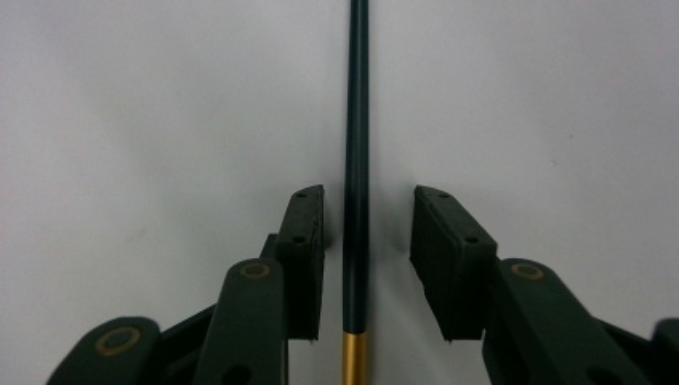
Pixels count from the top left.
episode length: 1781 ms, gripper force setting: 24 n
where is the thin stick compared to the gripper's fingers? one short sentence the stick is between the two gripper fingers.
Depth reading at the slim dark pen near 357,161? 4.2in.
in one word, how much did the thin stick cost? unknown
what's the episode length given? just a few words 1781 ms
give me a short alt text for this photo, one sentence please a slim dark rod with a gold-coloured section lies on a pale surface between two black gripper fingers.
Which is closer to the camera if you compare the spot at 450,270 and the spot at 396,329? The spot at 450,270.
